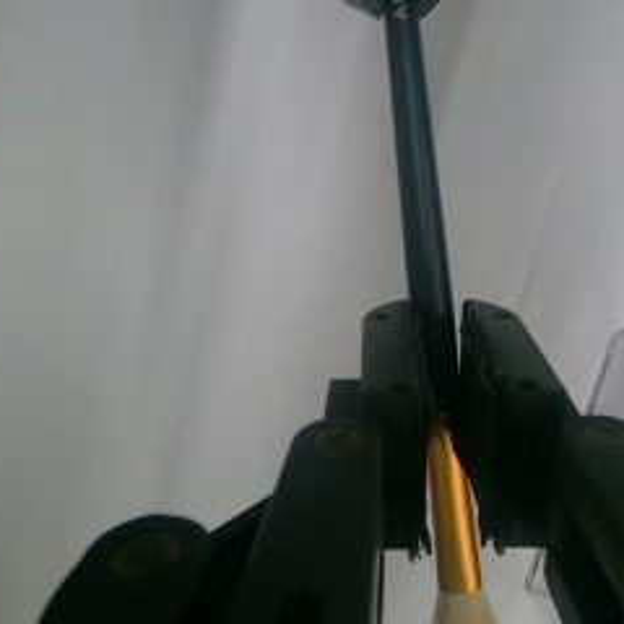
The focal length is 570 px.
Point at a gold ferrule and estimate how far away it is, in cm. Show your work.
Location: (451, 495)
Endpoints: (441, 416), (461, 592)
Size in the image = √((461 - 441)² + (592 - 416)²) = 177 px
Actual size ≈ 2.9 cm
Distance from the camera = focal length × actual size / size in the image = 570 × 2.9 / 177 = 9.3 cm
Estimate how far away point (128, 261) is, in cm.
18.9
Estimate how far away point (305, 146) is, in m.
0.195
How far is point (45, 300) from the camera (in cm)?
18.5
